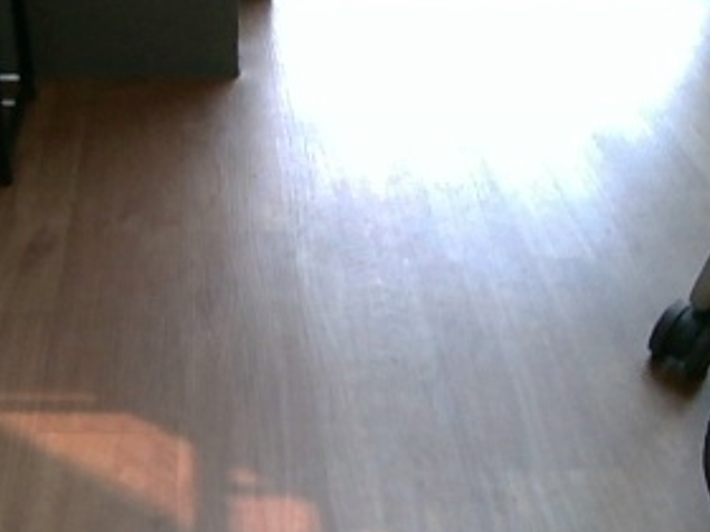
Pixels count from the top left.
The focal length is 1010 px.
Operator: I need to know which is nearer the camera, the surface at <445, 62> or the surface at <62, 196>.
Robot: The surface at <62, 196>.
Operator: Checking: how far is the surface at <521, 363> from my camera right now?
Robot: 85.9 centimeters.
Operator: Camera distance of the surface at <270, 135>?
Robot: 113.1 centimeters.
